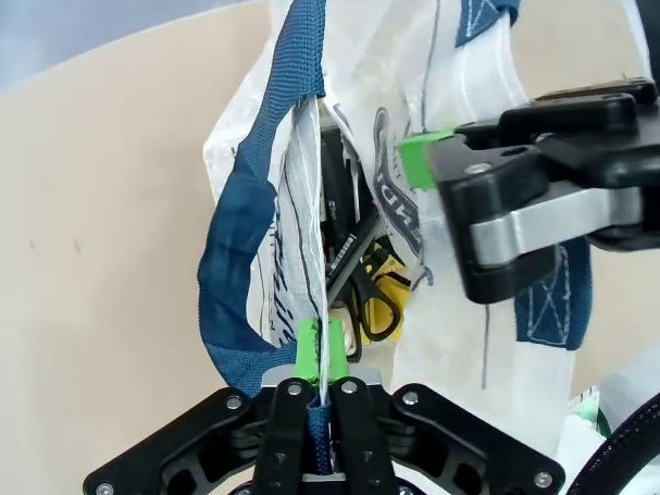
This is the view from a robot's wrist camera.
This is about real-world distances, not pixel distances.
direct distance pixel (x=181, y=368)–pixel (x=152, y=4) = 1301 mm.
nearest to cam (pixel (x=347, y=153)|pixel (x=152, y=4)) = Pixel (x=347, y=153).
sensor-to-pixel (x=614, y=277) distance = 465 mm.
range to pixel (x=24, y=183) = 317 mm.
viewer distance to pixel (x=181, y=368) = 371 mm.
pixel (x=141, y=405) z-depth = 367 mm.
pixel (x=580, y=28) distance to camera = 408 mm.
